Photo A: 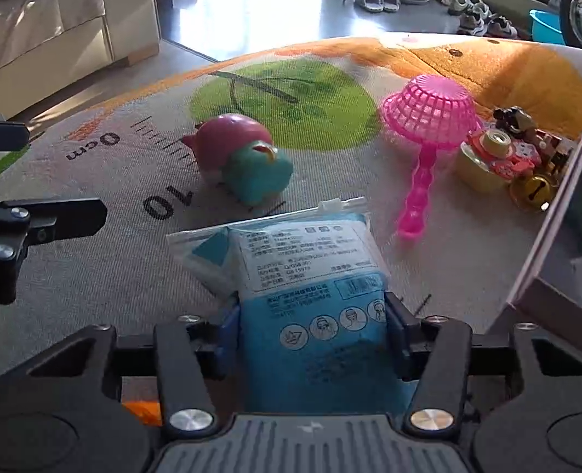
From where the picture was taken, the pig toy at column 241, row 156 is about 22.4 cm away.
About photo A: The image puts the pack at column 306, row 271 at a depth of 12.4 cm.
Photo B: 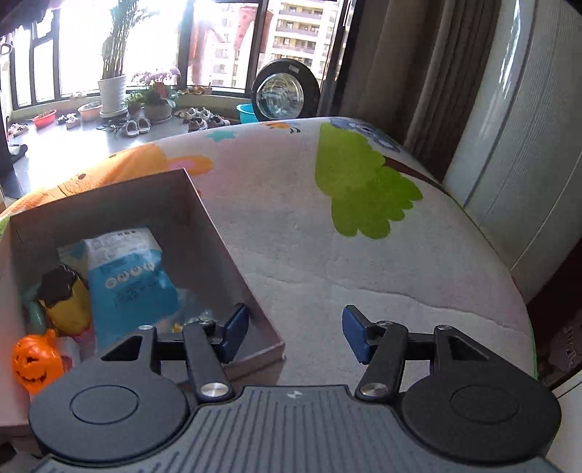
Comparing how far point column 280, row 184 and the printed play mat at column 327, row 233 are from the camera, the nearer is the printed play mat at column 327, row 233.
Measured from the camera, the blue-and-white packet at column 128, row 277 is 17.3 cm away.
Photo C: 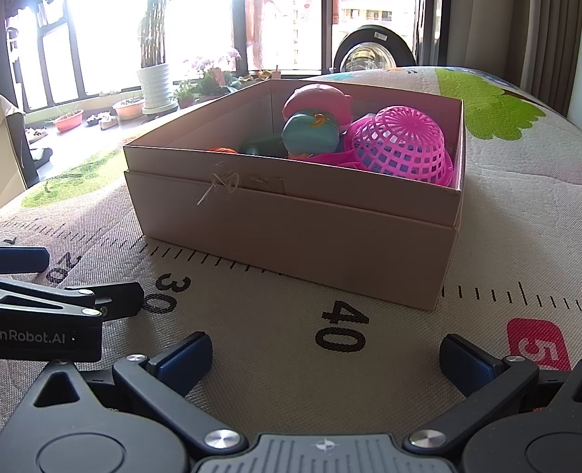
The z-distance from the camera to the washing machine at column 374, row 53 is 150.4 cm.
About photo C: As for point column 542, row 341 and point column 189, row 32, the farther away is point column 189, row 32.
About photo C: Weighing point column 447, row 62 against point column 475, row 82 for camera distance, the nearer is point column 475, row 82.
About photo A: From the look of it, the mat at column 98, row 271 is 21.7 cm from the camera.
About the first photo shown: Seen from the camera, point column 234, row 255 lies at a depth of 13.2 cm.
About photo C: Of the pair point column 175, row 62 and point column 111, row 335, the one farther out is point column 175, row 62.
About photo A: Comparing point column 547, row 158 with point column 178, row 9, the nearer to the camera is point column 547, row 158.
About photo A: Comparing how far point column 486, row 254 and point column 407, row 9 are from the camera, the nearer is point column 486, row 254.
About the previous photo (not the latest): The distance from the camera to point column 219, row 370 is 6.6 cm.
